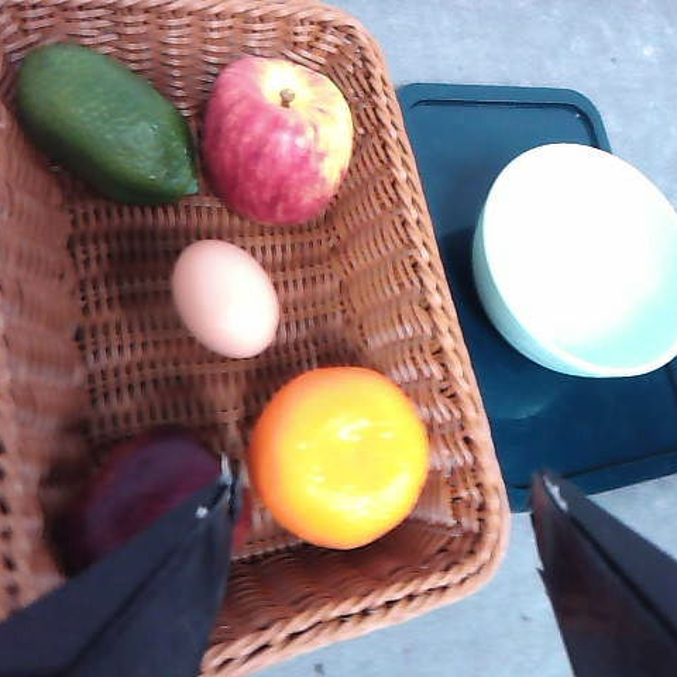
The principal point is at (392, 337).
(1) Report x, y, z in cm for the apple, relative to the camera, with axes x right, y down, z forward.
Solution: (-5.0, -8.7, 28.1)
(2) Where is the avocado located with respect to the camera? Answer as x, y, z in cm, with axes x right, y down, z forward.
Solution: (-12.1, -9.1, 27.4)
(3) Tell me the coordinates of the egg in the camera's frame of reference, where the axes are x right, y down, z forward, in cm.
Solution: (-7.3, -1.8, 28.2)
